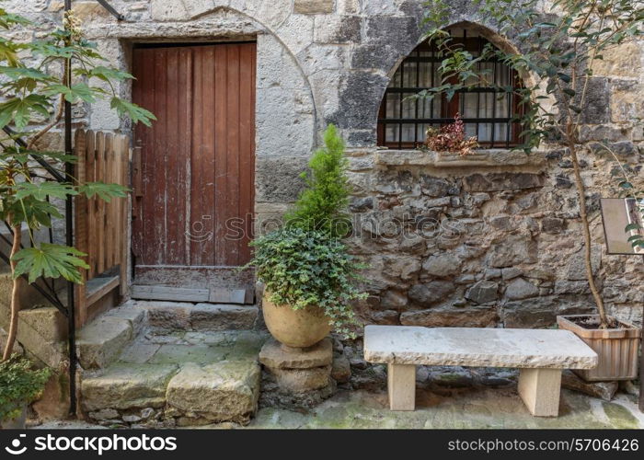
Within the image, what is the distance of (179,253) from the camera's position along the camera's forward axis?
3805mm

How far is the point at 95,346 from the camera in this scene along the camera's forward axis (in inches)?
111

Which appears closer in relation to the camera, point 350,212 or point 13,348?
point 13,348

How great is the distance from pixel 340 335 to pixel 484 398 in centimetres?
104

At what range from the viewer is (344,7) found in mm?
3426

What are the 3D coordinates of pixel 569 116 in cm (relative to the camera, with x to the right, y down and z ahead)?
(151, -69, 305)

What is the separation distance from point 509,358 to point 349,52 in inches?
86.9

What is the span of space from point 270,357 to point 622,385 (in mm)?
2203

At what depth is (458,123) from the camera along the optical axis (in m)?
3.55

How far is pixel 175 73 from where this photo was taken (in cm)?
371

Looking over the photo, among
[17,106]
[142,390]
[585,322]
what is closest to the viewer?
[17,106]

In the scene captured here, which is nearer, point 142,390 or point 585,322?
point 142,390

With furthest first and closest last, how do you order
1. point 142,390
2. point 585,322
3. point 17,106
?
point 585,322 → point 142,390 → point 17,106

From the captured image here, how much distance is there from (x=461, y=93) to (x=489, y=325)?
67.4 inches

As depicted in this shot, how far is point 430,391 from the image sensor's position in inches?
125

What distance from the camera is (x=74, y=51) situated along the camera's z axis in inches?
93.4

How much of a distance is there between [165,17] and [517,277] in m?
3.09

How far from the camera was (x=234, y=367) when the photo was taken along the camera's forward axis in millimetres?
2939

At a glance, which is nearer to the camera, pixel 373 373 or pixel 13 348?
pixel 13 348

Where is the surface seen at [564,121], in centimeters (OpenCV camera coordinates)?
(169, -75, 349)

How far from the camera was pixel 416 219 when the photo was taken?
3.55 m

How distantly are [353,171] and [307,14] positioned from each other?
1121 millimetres

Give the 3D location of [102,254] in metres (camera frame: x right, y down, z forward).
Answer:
(-1.35, 0.15, 3.10)
